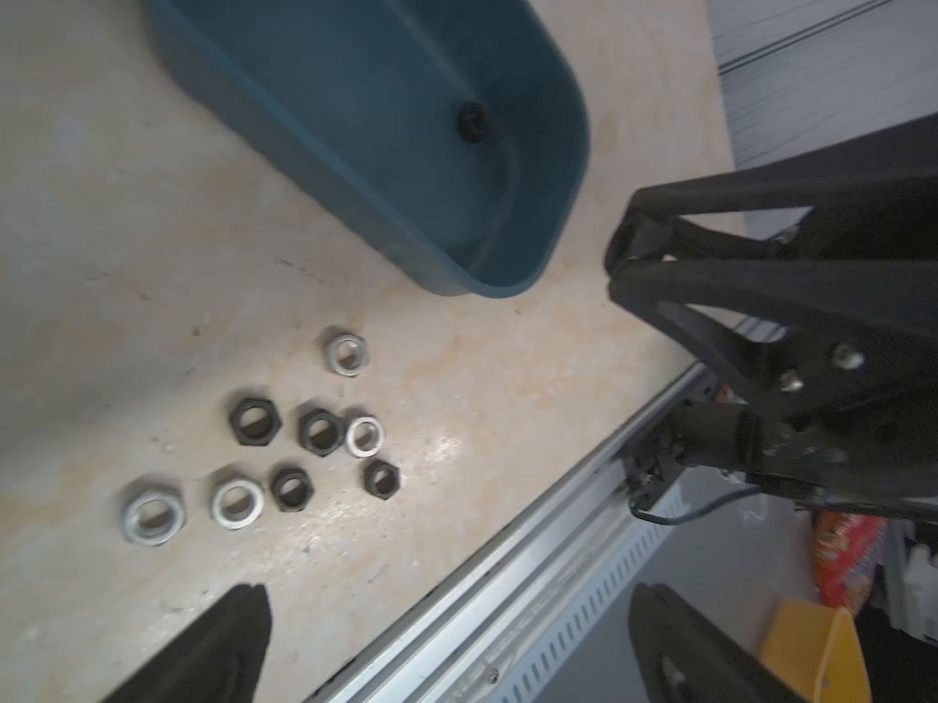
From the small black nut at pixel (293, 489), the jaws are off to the right as seen in the photo.
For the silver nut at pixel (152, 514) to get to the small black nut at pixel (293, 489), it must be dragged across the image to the right.
